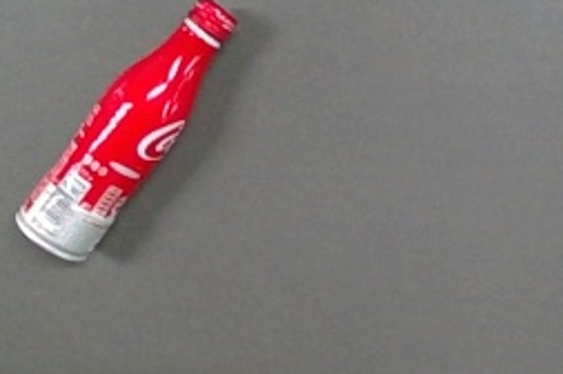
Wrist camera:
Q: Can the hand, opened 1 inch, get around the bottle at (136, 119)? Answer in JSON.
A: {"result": false}
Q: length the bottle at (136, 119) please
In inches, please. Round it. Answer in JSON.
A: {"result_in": 7}
